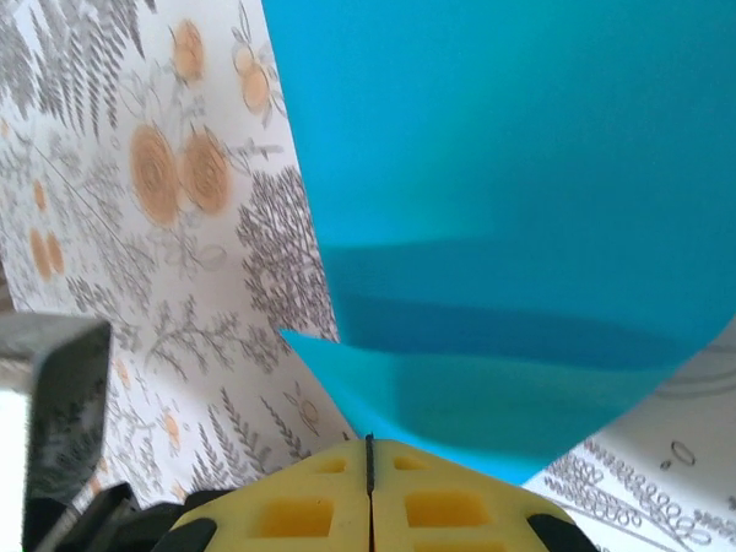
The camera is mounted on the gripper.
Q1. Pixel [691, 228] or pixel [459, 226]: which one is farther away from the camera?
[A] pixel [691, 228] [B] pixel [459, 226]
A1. B

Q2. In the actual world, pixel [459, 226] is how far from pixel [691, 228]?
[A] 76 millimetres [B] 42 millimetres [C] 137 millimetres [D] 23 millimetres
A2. B

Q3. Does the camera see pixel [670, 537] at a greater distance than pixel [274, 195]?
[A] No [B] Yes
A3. A

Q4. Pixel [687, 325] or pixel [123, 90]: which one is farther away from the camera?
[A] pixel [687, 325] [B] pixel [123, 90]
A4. B

